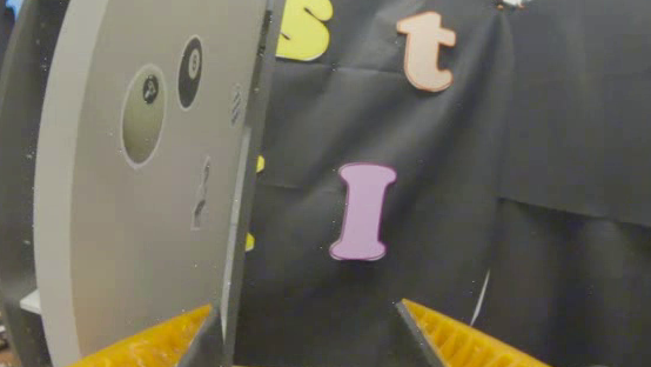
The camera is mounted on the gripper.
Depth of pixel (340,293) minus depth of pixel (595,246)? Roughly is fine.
Estimated 40 cm.
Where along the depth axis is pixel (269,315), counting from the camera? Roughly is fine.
110 cm, roughly.
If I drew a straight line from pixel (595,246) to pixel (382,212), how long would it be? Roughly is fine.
Around 61 cm.
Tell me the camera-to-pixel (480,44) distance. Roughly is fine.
Its depth is about 110 cm.
